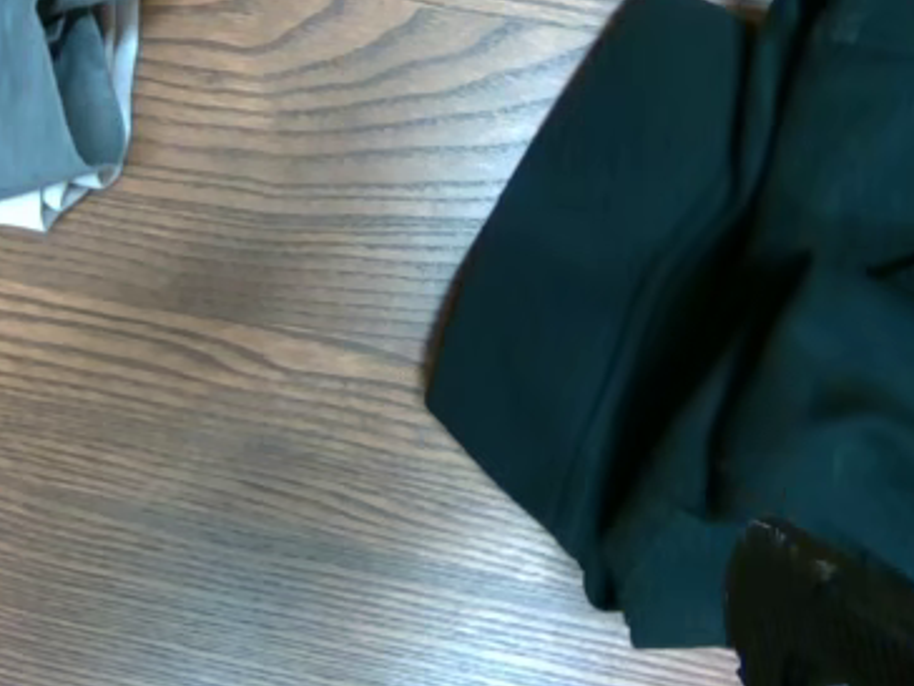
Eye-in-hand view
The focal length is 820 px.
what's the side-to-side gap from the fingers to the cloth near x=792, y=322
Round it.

Right: 5 inches

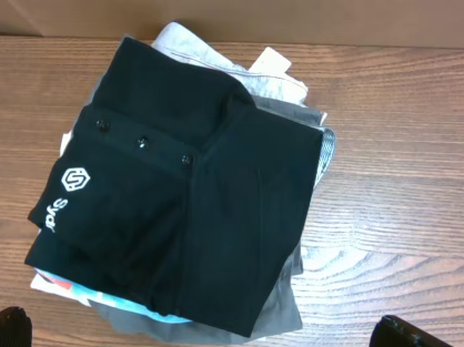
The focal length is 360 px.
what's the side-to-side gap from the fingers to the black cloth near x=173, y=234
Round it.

Left: 1 inch

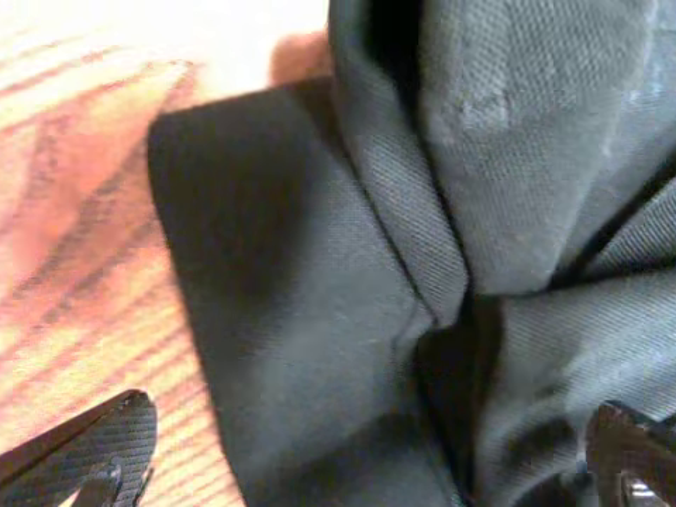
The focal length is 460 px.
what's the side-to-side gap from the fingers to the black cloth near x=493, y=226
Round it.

Right: 1 inch

